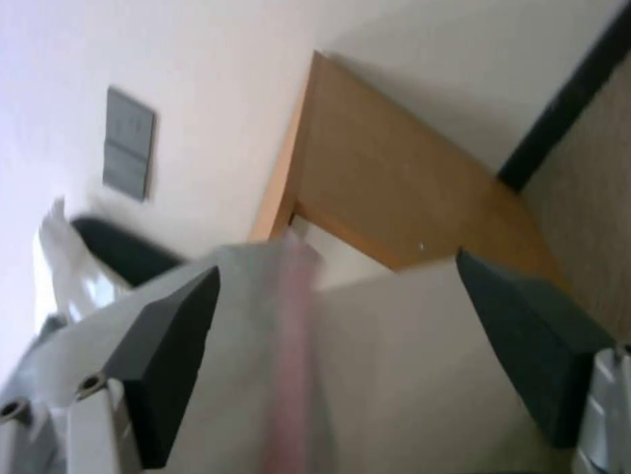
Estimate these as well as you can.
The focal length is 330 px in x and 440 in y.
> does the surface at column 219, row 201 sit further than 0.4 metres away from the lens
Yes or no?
yes
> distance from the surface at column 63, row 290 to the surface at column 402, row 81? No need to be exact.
0.74 metres
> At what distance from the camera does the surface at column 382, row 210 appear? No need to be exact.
0.35 metres
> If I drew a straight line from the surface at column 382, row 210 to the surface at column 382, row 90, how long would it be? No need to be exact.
0.28 metres
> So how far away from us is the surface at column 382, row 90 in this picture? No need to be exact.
0.57 metres
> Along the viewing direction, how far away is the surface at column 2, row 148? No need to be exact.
0.68 metres
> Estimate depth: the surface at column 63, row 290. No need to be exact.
0.67 metres
